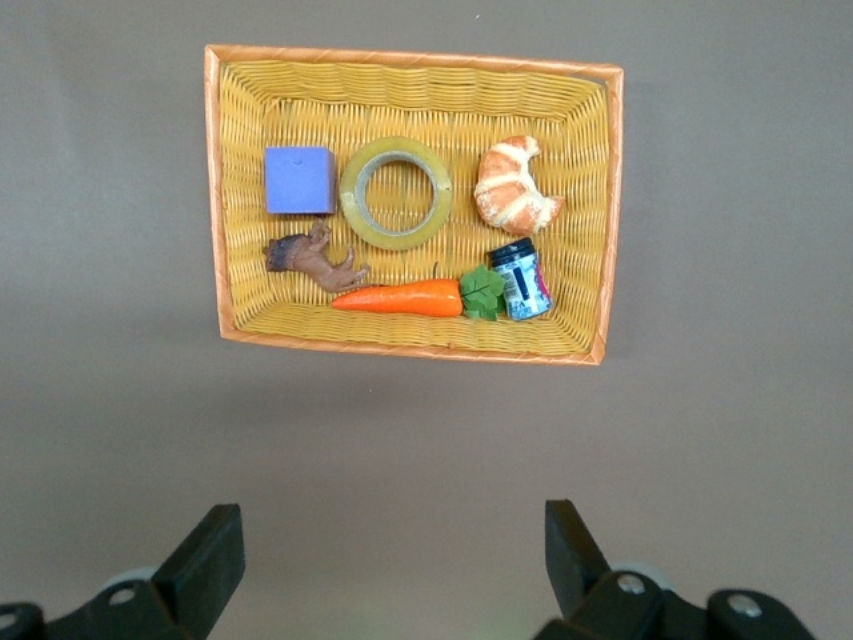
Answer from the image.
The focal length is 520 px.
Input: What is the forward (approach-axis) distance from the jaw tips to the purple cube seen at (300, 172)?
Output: The purple cube seen at (300, 172): 353 millimetres.
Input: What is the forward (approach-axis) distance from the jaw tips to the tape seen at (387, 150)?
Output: The tape seen at (387, 150): 362 millimetres.
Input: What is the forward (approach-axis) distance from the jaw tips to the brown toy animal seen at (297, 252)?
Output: The brown toy animal seen at (297, 252): 388 millimetres.
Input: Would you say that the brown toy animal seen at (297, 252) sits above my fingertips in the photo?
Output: Yes.
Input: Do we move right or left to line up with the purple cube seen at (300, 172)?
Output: Left, as far as I can tell.
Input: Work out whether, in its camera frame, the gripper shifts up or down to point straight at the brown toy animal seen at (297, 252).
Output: Head up to aim at the brown toy animal seen at (297, 252).
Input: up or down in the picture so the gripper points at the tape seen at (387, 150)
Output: Needs to go up.
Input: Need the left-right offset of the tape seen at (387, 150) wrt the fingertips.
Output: It comes to 27 millimetres to the left.
